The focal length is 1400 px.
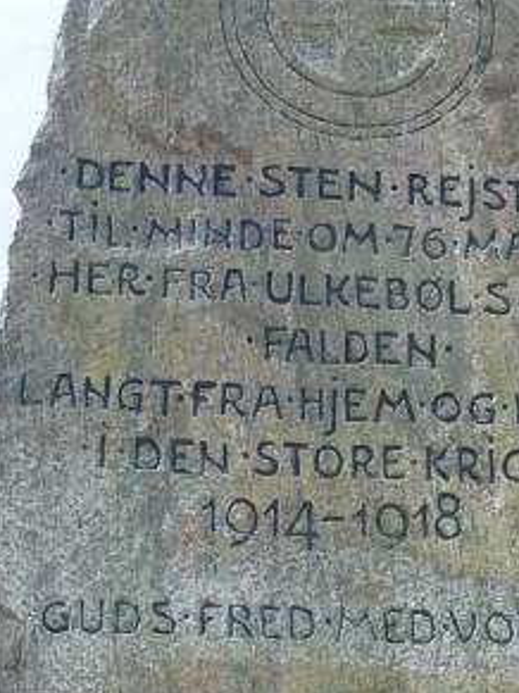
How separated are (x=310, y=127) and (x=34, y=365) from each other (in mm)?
889

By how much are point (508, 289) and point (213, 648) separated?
1117 mm

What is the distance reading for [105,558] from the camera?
3.15 metres

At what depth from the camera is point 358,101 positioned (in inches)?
138

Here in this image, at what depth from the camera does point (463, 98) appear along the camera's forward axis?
351 cm

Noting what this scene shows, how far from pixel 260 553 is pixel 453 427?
54 cm

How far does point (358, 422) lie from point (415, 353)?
221 mm

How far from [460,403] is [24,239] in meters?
1.10

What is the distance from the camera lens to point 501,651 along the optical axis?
3.13m

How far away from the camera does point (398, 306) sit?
3.36 m

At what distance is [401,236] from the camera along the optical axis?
11.2ft

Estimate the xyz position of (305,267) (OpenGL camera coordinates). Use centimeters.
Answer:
(11, 19, -338)

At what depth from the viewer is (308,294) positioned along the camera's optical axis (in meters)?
3.36

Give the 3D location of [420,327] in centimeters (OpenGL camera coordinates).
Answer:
(38, 5, -335)

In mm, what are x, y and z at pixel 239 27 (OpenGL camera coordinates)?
(-48, 779, -3505)

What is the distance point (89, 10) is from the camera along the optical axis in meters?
3.52

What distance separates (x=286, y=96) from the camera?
11.4 feet

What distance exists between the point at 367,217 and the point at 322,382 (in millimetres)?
431
